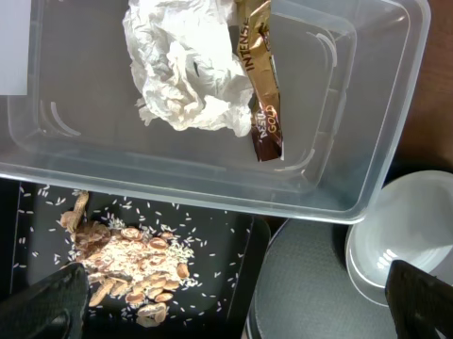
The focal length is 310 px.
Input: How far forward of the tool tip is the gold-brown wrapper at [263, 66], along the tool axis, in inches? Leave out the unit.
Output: 8.8
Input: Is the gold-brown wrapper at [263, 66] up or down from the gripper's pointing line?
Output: up
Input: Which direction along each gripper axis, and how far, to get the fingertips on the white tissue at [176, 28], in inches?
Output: left: 2.2, up: 2.6, forward: 8.6
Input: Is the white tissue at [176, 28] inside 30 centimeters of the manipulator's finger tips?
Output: yep
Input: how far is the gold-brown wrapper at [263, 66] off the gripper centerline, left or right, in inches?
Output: right: 0.8
